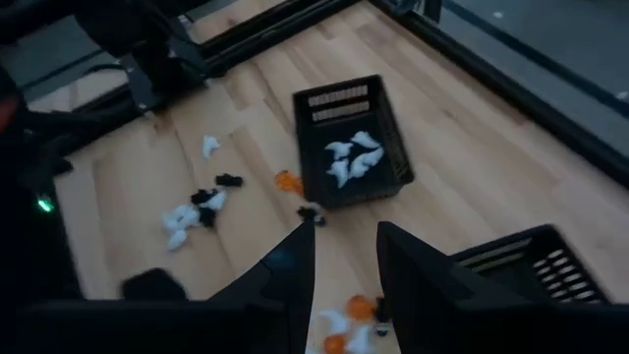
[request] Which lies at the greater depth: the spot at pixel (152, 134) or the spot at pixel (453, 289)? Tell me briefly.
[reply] Probably the spot at pixel (152, 134).
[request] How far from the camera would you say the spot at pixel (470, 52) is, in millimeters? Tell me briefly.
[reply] That's 436 mm.
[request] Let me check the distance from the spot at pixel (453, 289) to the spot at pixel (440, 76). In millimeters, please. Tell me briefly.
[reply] Best guess: 442 mm.
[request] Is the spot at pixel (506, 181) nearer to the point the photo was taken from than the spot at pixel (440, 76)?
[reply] Yes.
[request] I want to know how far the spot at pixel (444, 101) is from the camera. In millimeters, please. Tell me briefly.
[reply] Around 423 mm.
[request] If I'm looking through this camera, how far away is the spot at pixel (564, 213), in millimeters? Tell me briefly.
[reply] It's roughly 323 mm from the lens.
